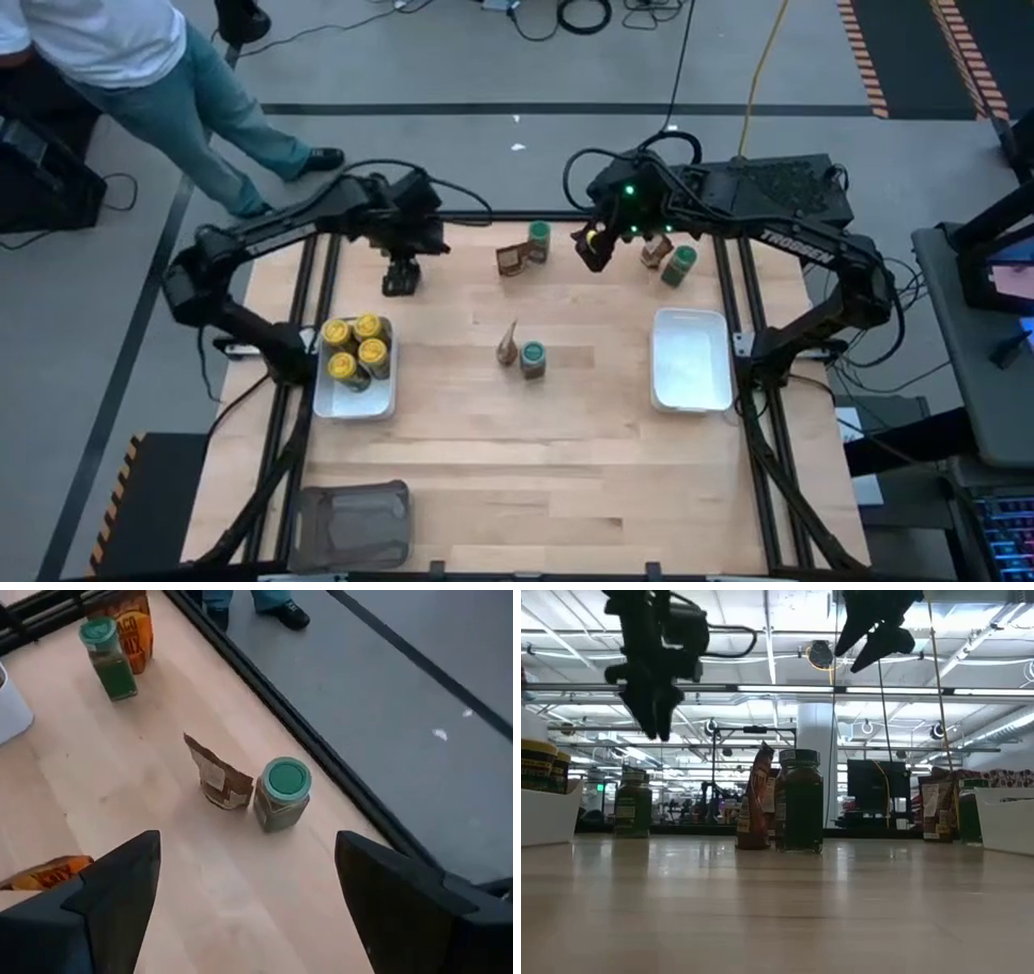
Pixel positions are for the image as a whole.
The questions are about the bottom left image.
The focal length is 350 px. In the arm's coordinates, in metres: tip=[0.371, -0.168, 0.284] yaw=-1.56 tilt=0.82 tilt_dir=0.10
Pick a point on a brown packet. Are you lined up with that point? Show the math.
Brown packet: at (220, 775)
Going straight down, the gripper lands at: (249, 920)
Offset right in the image: about -0.026 m
Offset up in the image: about 0.132 m
Image right, in the arm's axes = (cos(yaw), sin(yaw)) = (cos(-1.56), sin(-1.56)) = (0.011, -1.000)
Image up, in the arm's axes = (-sin(yaw), cos(yaw)) = (1.000, 0.011)
Move = offset right * image right + offset up * image up = -0.026 * (0.011, -1.000) + 0.132 * (1.000, 0.011) = (0.132, 0.027) m
New position = tip + move = (0.371, -0.168) + (0.132, 0.027) = (0.503, -0.141) m
Length of the move = sqrt(0.132^2 + 0.027^2) = 0.135 m
Lined up (within 0.02 m)? 0.135 >= 0.02, so no
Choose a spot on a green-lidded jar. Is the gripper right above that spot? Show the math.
Green-lidded jar: at (283, 792)
Going straight down, the gripper lands at: (249, 920)
Offset right in the image: about 0.034 m
Offset up in the image: about 0.100 m
Image right, in the arm's axes = (cos(yaw), sin(yaw)) = (cos(-1.56), sin(-1.56)) = (0.011, -1.000)
Image up, in the arm's axes = (-sin(yaw), cos(yaw)) = (1.000, 0.011)
Move = offset right * image right + offset up * image up = 0.034 * (0.011, -1.000) + 0.100 * (1.000, 0.011) = (0.100, -0.033) m
New position = tip + move = (0.371, -0.168) + (0.100, -0.033) = (0.471, -0.201) m
Length of the move = sqrt(0.100^2 + (-0.033)^2) = 0.105 m
Lined up (within 0.02 m)? 0.105 >= 0.02, so no
